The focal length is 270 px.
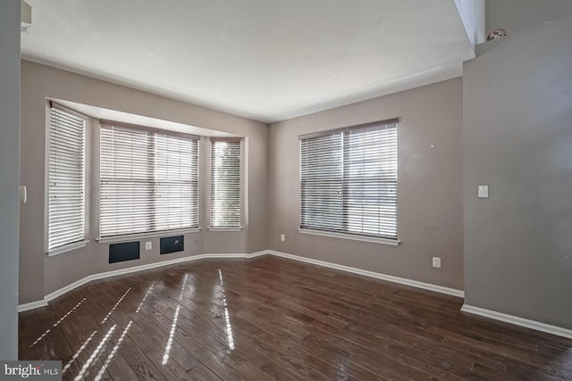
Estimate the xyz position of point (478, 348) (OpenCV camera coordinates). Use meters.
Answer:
(1.53, 1.26, 2.14)

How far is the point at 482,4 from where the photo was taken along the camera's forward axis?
10.1 feet

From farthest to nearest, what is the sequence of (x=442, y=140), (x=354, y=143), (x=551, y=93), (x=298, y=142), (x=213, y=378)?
(x=298, y=142)
(x=354, y=143)
(x=442, y=140)
(x=551, y=93)
(x=213, y=378)

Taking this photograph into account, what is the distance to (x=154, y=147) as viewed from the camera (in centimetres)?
439

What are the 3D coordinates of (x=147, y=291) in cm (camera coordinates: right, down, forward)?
(-172, 125, 333)

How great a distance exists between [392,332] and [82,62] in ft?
13.4

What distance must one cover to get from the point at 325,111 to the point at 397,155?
1.44 metres

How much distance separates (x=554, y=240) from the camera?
236cm

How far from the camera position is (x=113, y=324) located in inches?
98.5

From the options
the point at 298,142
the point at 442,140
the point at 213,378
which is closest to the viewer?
the point at 213,378

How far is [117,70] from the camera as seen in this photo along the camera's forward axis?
304 centimetres

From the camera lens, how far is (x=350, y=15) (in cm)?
207

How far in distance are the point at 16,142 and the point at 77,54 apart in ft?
8.56

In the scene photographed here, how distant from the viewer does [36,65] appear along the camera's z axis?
2.87 metres

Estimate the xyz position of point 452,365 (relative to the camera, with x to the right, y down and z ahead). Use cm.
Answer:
(120, 126, 193)

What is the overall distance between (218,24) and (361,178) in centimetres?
277

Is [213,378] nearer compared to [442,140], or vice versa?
[213,378]

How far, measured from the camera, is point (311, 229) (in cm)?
469

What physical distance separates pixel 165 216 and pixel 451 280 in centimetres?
427

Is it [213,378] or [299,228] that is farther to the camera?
[299,228]

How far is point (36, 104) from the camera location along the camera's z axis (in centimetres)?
288

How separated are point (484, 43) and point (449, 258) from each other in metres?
2.39

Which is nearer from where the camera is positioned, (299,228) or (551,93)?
(551,93)
